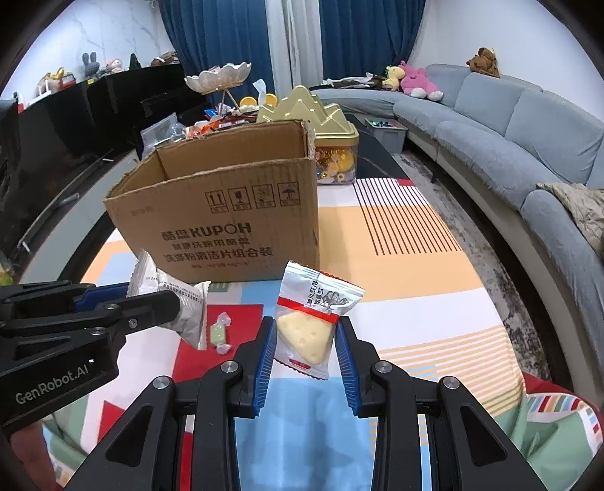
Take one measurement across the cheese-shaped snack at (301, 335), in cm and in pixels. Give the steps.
Actual span ≈ 2.0 cm
Endpoints: (295, 350), (312, 315)
Apparent span = √((312 − 295)² + (350 − 315)²) = 39 px
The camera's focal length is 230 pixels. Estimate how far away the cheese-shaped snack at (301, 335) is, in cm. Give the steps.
Depth = focal length × actual span / apparent span = 230 × 2.0 / 39 = 11.8 cm
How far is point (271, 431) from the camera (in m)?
0.160
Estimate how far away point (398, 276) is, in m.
0.269
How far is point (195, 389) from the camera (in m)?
0.068
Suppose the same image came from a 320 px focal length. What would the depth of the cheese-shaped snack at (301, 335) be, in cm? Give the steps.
Depth = focal length × actual span / apparent span = 320 × 2.0 / 39 = 16.4 cm
